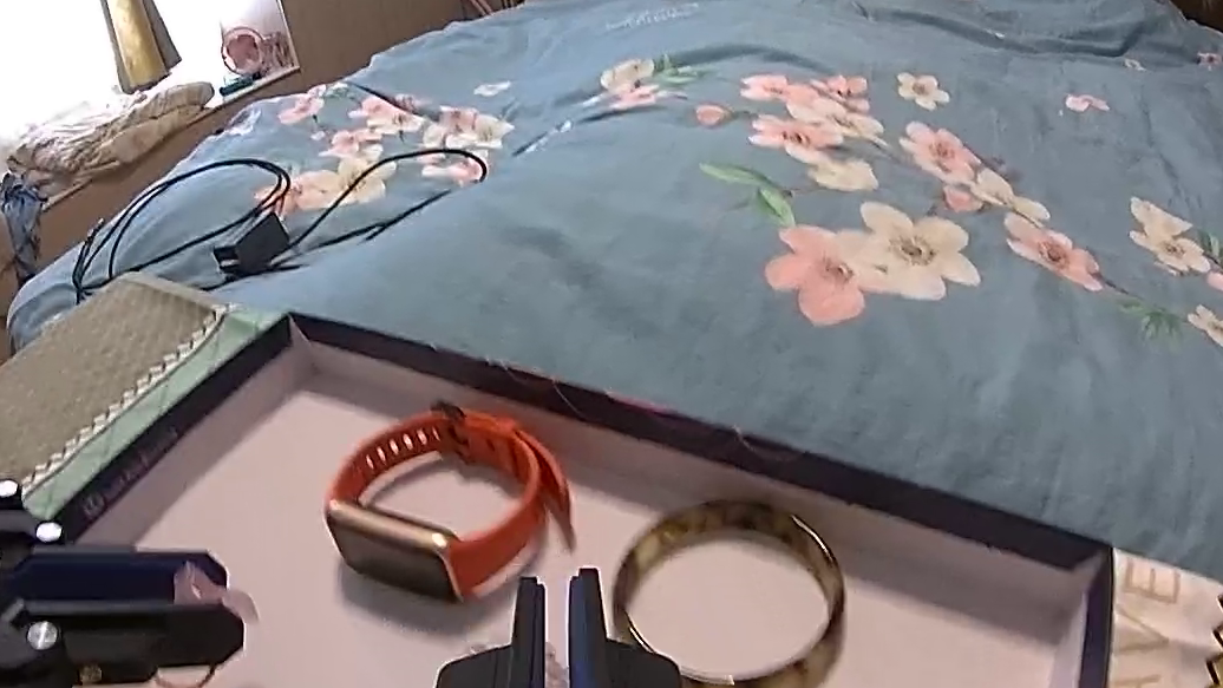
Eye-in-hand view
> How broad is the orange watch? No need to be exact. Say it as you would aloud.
Seven centimetres
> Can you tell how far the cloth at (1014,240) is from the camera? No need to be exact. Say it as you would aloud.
Forty-two centimetres
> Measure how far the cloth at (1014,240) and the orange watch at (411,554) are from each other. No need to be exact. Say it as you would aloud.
Forty-six centimetres
